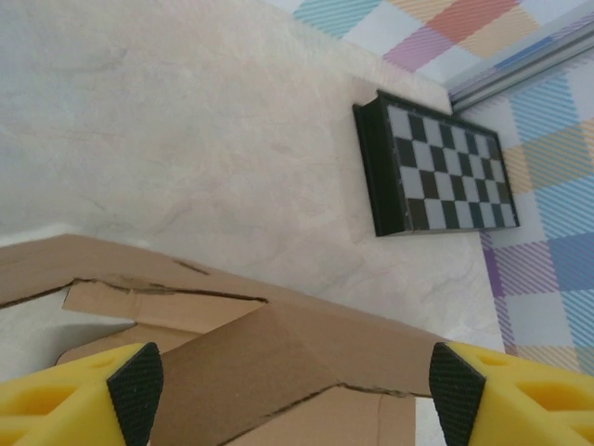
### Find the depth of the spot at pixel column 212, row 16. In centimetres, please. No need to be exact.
About 37 centimetres.

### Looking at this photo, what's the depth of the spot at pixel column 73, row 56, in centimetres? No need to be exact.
It's about 28 centimetres away.

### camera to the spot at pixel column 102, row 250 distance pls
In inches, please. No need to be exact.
Close to 10 inches.

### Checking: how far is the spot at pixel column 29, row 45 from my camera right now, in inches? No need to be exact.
Maybe 10 inches.

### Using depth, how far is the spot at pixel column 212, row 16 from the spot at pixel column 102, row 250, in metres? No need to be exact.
About 0.26 metres.

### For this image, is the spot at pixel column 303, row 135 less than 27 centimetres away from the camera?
no

